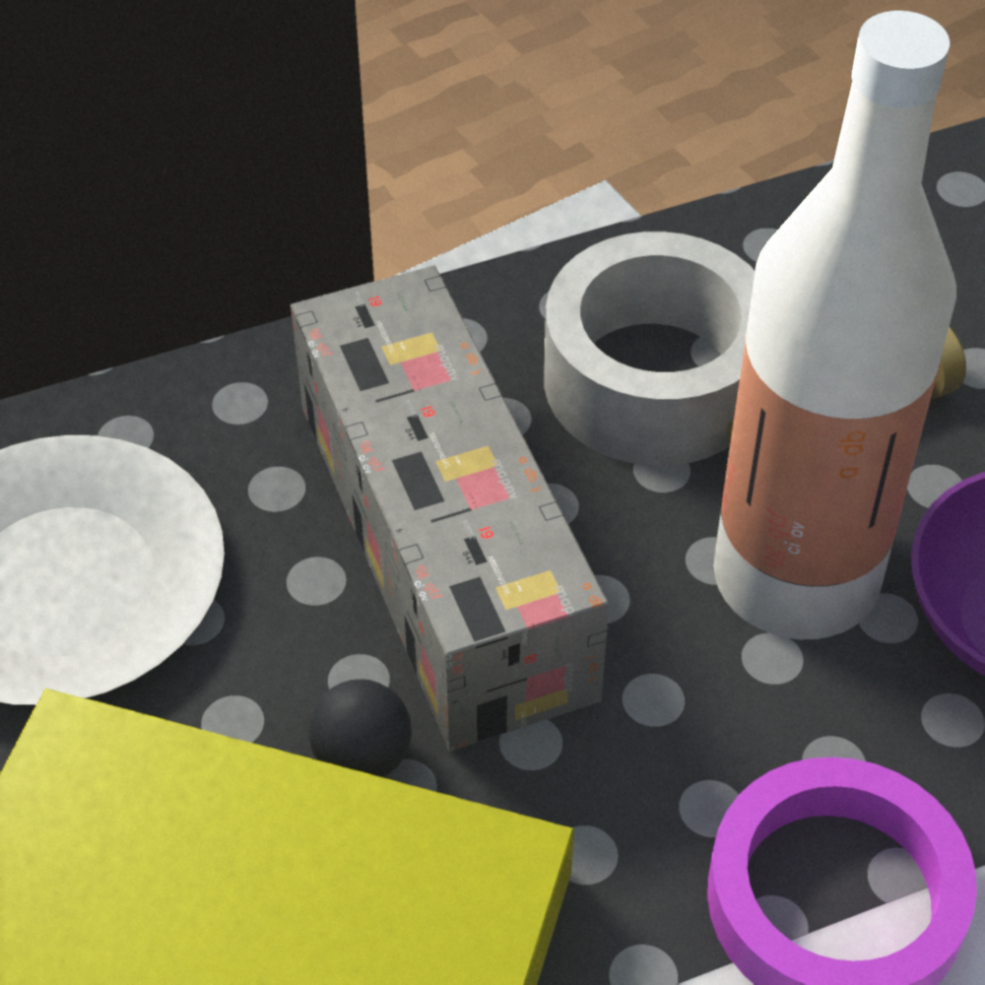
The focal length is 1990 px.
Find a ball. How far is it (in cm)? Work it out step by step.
Position in the image: (361, 727)
Endpoints: (312, 711), (409, 737)
Size in pixels = √((409 - 312)² + (737 - 711)²) = 100 px
Physical size ≈ 4.1 cm
Depth = focal length · physical size / size in pixels = 1990 · 4.1 / 100 = 81.6 cm
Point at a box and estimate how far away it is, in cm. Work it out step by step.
Position in the image: (449, 508)
Endpoints: (361, 286), (546, 719)
Size in pixels = √((546 - 361)² + (719 - 286)²) = 471 px
Physical size ≈ 21.6 cm
Depth = focal length · physical size / size in pixels = 1990 · 21.6 / 471 = 91.3 cm
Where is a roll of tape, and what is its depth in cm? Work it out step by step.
Position in the image: (868, 805)
Endpoints: (709, 871), (974, 871)
Size in pixels = 974 - 709 = 265 px
Physical size ≈ 10.4 cm
Depth = focal length · physical size / size in pixels = 1990 · 10.4 / 265 = 78.1 cm
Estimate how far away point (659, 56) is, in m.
2.461
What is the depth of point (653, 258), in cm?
96.2
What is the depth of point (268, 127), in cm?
131.5
